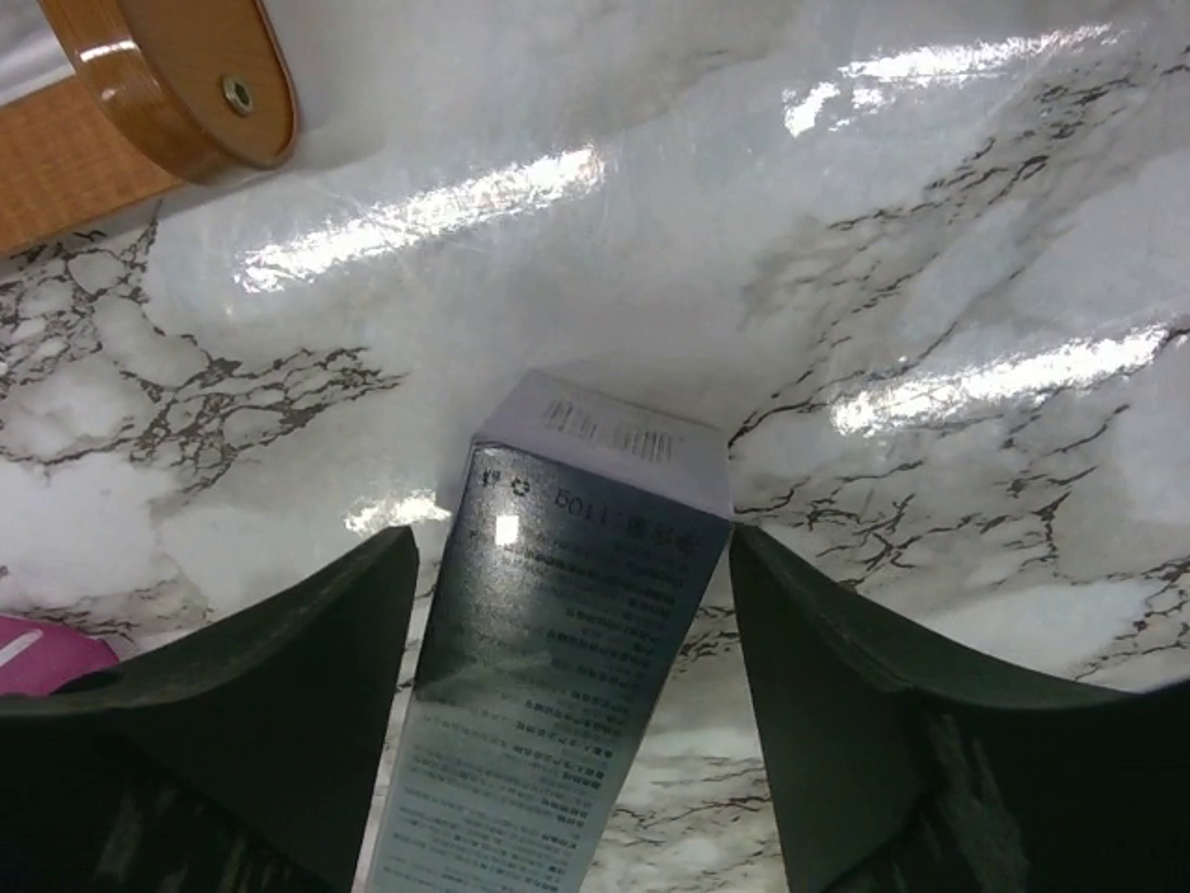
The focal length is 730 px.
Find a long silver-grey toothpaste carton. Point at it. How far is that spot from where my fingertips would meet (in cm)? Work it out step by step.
Where the fingertips would meet: pixel (570, 547), depth ≈ 14.9 cm
Long silver-grey toothpaste carton: pixel (592, 525), depth ≈ 11.6 cm
Ahead = object depth − fingertip depth = 11.6 − 14.9 = -3.3 cm
Right of the fingertips ≈ 0.5 cm
Down from the fingertips ≈ -0.8 cm
Total distance = √(ahead² + right² + down²) = √((-3.3)² + 0.5² + (-0.8)²) = 3.4 cm
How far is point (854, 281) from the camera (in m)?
0.135
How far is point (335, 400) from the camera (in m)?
0.156
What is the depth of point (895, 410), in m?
0.143
